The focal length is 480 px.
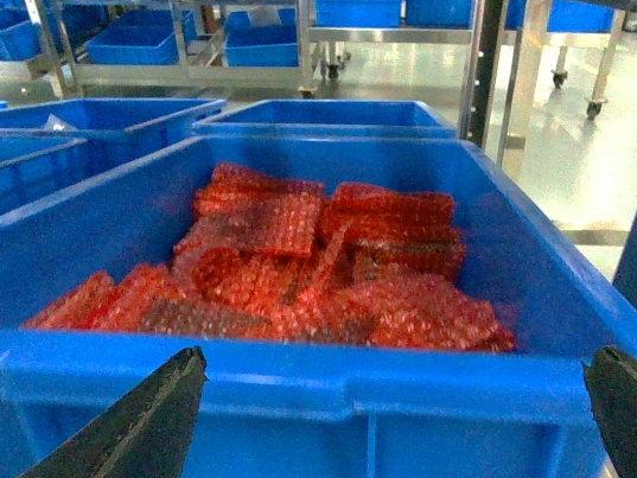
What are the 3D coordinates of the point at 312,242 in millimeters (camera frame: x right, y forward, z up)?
(-5, 471, -4)

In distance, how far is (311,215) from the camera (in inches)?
19.65

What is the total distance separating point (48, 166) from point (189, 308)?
0.342m

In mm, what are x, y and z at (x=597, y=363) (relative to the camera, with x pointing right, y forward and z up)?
(58, 94, -26)

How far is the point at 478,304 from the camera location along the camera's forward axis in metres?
0.320

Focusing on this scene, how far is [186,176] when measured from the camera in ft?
1.821

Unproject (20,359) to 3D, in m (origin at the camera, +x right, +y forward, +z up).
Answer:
(-0.101, 0.167, -0.041)

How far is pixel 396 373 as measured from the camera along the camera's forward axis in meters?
0.154

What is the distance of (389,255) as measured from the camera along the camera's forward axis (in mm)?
485

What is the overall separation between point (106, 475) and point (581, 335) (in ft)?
0.656

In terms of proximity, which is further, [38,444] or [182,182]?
[182,182]

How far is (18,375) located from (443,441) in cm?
14.8

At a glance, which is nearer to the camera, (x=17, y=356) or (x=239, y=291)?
(x=17, y=356)

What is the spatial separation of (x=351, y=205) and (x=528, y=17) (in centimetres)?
50.1

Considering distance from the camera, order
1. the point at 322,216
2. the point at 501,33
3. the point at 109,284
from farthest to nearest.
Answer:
the point at 501,33 > the point at 322,216 > the point at 109,284

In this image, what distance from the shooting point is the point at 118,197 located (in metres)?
0.417

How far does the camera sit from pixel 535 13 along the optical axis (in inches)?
29.24

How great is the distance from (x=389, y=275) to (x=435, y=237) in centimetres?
8.1

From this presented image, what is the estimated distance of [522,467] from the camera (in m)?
0.169

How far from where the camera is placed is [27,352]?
0.171 meters

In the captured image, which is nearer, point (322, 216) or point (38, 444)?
point (38, 444)

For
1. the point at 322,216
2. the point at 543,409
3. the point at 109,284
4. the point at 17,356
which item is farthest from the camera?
the point at 322,216

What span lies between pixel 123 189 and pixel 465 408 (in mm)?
366
